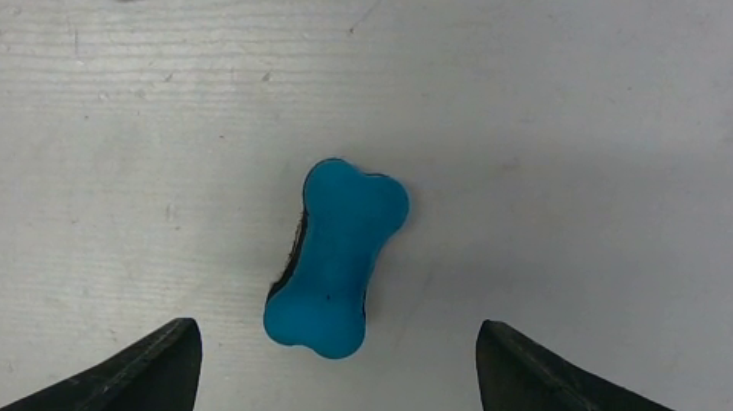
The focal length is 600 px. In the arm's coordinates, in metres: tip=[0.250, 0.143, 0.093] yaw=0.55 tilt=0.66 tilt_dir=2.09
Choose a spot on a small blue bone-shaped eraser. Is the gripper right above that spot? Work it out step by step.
Small blue bone-shaped eraser: pixel (357, 211)
Going straight down, the gripper lands at: (324, 259)
Error right in the image ≈ 0.011 m
Error up in the image ≈ 0.019 m
Image right, in the arm's axes = (cos(yaw), sin(yaw)) = (cos(0.55), sin(0.55)) = (0.853, 0.523)
Image up, in the arm's axes = (-sin(yaw), cos(yaw)) = (-0.523, 0.853)
Move = error right · image right + error up · image up = 0.011 · (0.853, 0.523) + 0.019 · (-0.523, 0.853) = (-0.001, 0.022) m
Target = tip + move = (0.250, 0.143) + (-0.001, 0.022) = (0.249, 0.165) m
Distance to move = √((-0.001)² + 0.022²) = 0.022 m
Lined up (within 0.02 m)? 0.022 ≥ 0.02, so no
